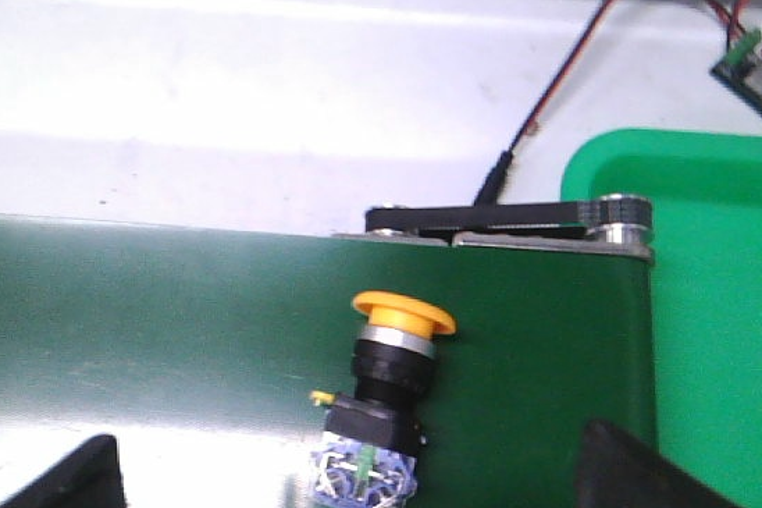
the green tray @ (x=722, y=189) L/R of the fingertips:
right
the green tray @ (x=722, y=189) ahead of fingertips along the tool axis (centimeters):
23.9
